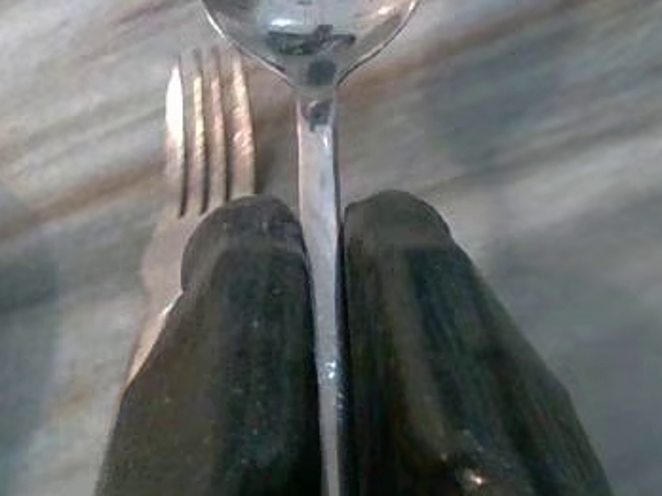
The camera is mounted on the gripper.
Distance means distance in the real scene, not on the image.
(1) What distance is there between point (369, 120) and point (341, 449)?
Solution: About 7.6 cm.
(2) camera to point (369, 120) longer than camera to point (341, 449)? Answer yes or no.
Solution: Yes.
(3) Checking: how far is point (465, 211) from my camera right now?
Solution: About 11.9 cm.
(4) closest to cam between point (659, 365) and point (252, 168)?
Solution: Point (659, 365).
